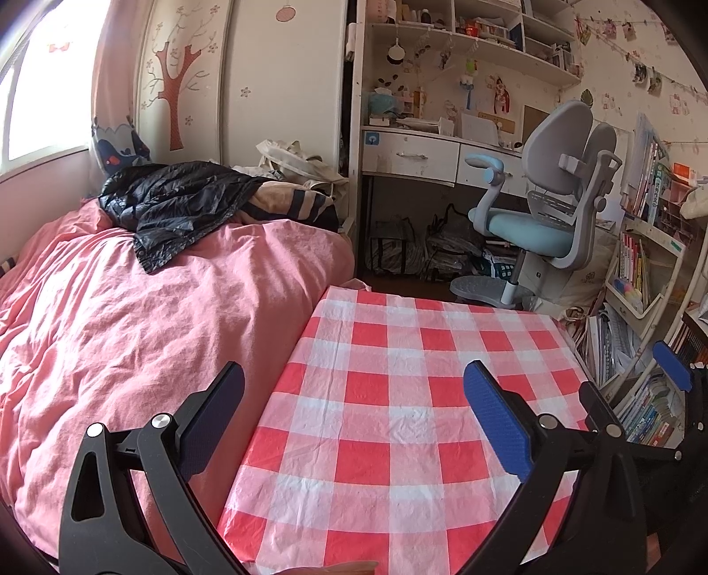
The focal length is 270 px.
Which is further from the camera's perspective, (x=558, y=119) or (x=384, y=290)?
(x=384, y=290)

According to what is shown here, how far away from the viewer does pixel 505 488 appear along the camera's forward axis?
20.0 cm

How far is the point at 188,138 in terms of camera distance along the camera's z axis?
101.6 cm

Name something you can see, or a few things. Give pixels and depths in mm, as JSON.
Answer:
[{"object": "black jacket", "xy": [177, 204], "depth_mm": 607}, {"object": "bed", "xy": [133, 319], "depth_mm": 314}]

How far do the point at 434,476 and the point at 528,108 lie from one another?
188.8cm

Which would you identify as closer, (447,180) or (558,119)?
(558,119)

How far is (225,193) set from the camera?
626 mm

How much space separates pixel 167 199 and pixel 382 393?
2.509 ft

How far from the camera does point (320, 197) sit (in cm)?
73.4

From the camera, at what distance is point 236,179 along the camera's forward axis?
0.700m

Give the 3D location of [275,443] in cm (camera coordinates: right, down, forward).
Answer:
(-8.3, 16.8, 25.1)

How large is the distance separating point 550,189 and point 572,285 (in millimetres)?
433

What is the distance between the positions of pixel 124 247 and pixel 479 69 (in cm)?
188.0

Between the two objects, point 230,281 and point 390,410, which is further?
point 230,281

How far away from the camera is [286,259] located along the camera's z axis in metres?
0.537

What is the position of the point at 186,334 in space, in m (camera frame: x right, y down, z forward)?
(-0.221, 0.063, 0.314)

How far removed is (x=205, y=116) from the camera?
0.960 meters

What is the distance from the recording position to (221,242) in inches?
21.01
